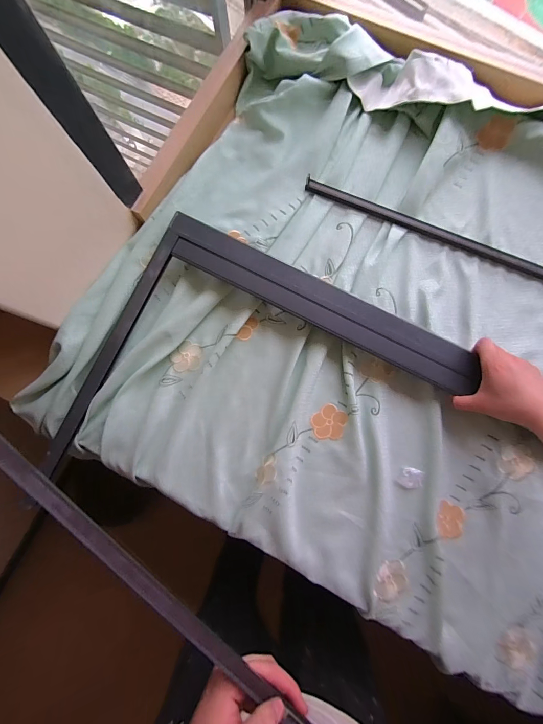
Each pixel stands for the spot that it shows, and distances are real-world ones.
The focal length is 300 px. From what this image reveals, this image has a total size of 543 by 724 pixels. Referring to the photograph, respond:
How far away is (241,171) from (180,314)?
0.31 metres

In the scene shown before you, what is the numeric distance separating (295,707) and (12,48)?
715 millimetres

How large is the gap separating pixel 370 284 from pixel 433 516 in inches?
15.98

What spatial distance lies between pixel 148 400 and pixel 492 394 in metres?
0.54

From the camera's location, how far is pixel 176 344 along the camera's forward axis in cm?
54.5

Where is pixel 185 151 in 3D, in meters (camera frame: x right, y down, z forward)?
(-0.162, -0.398, 0.574)

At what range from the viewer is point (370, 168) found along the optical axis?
600 millimetres

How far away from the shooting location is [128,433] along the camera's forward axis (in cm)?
52.8

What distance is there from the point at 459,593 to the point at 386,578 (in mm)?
116

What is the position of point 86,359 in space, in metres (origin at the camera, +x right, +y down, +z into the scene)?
(-0.320, -0.004, 0.524)

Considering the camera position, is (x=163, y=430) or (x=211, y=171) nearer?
(x=163, y=430)

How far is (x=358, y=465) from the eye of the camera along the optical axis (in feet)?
1.66

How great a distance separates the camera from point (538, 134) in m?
0.55

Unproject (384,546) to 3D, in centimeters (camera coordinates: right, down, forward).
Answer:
(18.2, 29.6, 48.7)

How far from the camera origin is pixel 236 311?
0.56m

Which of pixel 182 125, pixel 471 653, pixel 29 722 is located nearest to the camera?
pixel 471 653

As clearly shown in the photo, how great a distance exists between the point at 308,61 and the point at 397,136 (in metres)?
0.22

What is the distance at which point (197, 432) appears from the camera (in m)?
0.53

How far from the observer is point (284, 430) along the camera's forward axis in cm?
50.5

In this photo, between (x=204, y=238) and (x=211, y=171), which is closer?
(x=204, y=238)

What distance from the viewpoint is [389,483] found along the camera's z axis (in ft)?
1.64

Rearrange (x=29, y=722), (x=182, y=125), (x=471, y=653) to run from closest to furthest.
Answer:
(x=471, y=653)
(x=182, y=125)
(x=29, y=722)

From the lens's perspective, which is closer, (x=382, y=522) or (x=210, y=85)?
(x=382, y=522)
